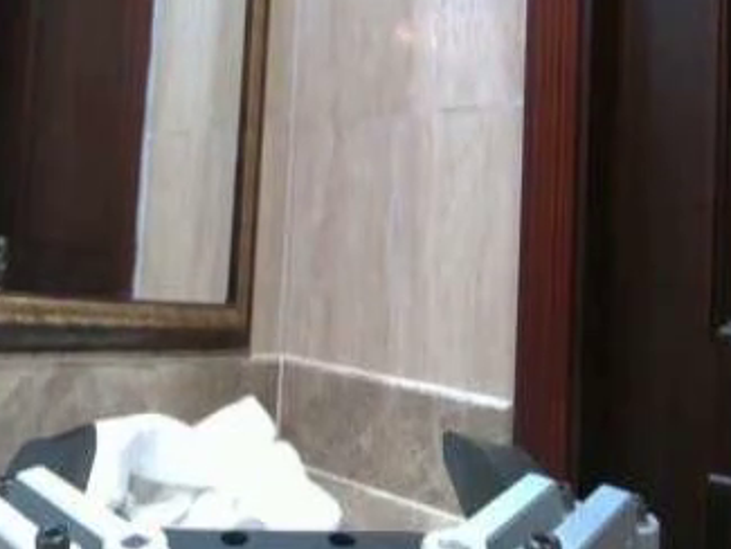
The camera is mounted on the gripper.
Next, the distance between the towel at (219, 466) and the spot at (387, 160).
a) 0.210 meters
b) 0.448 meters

b)

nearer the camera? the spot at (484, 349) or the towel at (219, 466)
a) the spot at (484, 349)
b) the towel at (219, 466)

b)

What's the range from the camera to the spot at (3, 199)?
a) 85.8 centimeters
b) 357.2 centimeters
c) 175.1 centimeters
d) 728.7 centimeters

c)

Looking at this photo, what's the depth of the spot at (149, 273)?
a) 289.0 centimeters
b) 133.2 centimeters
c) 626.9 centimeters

b)

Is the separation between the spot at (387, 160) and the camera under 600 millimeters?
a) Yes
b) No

b)

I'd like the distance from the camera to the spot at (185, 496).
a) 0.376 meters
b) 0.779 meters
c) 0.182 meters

b)

